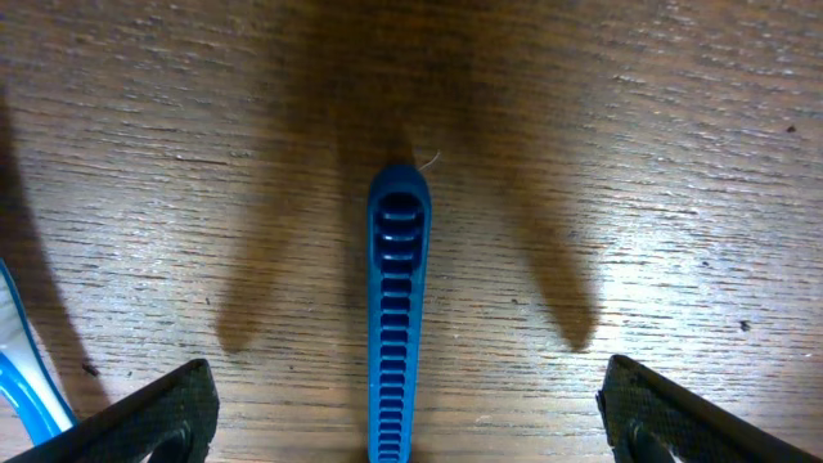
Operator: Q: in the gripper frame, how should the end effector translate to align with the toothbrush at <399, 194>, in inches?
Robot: left 0.1, up 1.9
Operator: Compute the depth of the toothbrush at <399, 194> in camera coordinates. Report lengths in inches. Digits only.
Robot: 2.6
